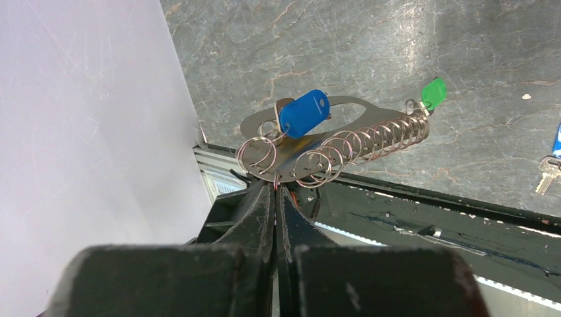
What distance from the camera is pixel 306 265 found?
0.034 m

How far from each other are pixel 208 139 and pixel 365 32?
19.24 inches

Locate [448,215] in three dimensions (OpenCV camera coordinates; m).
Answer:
(0.258, 0.086, 0.432)

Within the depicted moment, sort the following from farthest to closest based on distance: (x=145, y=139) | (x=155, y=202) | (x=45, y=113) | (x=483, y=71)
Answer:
(x=155, y=202)
(x=145, y=139)
(x=45, y=113)
(x=483, y=71)

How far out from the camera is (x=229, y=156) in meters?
0.723

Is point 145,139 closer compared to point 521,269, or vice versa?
point 521,269

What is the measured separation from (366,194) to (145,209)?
1.832 ft

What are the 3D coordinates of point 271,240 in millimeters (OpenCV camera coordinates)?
(-2, 24, 83)

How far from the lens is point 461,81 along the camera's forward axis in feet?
1.116

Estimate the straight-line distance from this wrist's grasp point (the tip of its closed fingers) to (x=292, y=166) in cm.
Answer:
2.4

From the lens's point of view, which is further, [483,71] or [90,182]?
[90,182]

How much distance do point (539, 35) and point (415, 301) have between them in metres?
0.377

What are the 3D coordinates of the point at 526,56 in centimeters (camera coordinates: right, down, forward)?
(25.8, -10.7, 29.5)

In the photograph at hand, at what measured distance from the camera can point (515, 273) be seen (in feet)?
1.335

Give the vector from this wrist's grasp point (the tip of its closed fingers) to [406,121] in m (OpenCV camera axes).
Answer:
(0.096, -0.046, 0.061)

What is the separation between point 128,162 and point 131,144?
0.139 ft

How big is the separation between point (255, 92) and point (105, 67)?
1.105ft

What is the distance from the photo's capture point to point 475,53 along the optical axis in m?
0.319

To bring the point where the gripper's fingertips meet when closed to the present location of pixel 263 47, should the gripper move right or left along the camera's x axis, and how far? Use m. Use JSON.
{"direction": "left", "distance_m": 0.025}

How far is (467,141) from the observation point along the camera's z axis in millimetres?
367

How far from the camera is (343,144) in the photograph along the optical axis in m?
0.180

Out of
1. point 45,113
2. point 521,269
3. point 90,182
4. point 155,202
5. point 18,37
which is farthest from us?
point 155,202

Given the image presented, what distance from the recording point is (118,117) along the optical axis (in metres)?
0.649

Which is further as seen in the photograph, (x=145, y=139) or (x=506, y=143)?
(x=145, y=139)

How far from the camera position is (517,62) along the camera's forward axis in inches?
11.87

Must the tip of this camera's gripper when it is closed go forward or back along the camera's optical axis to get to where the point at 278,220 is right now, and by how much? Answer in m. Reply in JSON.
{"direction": "back", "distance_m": 0.050}

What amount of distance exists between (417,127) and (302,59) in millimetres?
288
